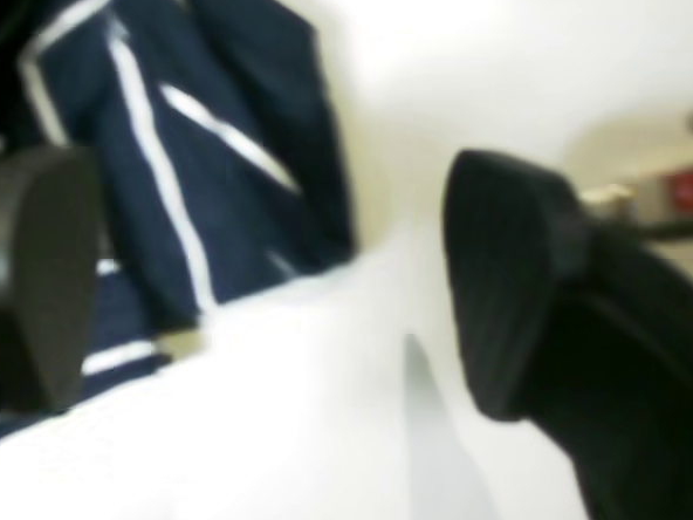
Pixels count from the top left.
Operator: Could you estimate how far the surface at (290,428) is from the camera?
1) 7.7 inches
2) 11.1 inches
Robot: 1) 7.7 inches
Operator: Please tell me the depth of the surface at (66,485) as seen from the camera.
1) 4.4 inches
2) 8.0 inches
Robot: 2) 8.0 inches
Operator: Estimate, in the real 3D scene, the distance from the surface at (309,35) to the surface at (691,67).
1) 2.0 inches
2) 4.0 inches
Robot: 2) 4.0 inches
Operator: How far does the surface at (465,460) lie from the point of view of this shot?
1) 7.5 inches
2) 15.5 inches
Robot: 1) 7.5 inches
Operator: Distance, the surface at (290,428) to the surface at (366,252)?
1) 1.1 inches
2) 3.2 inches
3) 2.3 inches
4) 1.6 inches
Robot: 3) 2.3 inches
